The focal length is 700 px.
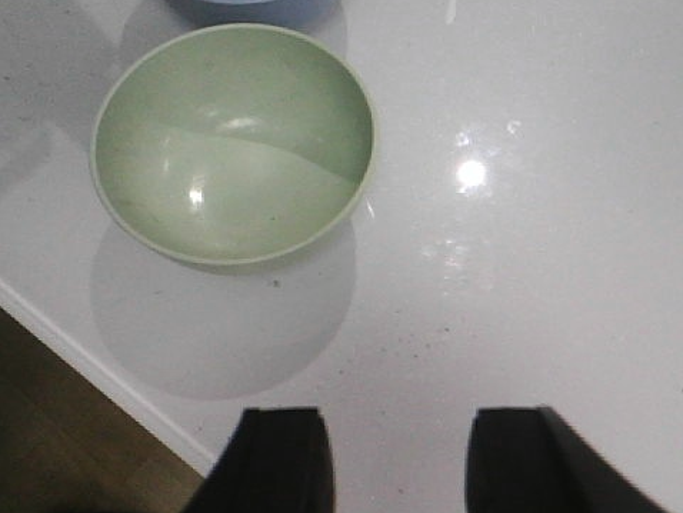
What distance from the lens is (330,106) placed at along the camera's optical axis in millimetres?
366

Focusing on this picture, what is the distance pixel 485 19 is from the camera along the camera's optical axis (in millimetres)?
438

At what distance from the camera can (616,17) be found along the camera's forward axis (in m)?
0.436

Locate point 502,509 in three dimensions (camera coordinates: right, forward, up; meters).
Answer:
(0.020, 0.086, -0.031)

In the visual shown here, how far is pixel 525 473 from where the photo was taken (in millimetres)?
93

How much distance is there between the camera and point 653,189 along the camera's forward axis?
15.10 inches

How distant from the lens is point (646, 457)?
32.3 centimetres

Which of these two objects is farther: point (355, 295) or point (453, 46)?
point (453, 46)

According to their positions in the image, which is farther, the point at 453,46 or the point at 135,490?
the point at 135,490

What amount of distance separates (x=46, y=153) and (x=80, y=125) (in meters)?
0.025

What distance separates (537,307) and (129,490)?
0.892 metres

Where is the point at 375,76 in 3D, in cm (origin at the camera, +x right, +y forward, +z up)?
(2.0, 42.0, 10.7)

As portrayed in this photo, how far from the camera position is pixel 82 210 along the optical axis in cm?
38.8

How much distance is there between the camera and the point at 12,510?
1.070 m

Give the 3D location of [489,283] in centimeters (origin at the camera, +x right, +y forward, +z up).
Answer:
(7.7, 36.2, -1.4)

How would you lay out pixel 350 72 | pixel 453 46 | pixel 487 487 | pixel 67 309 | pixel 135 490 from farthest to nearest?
pixel 135 490 → pixel 453 46 → pixel 67 309 → pixel 350 72 → pixel 487 487

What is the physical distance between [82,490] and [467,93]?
92.3 cm

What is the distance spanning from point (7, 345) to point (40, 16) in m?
0.863

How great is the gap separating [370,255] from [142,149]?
0.126 meters

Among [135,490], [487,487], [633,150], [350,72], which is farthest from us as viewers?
[135,490]

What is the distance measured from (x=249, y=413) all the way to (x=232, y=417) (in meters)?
0.237

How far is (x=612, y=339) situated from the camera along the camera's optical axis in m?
0.348

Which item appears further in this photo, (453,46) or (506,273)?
(453,46)
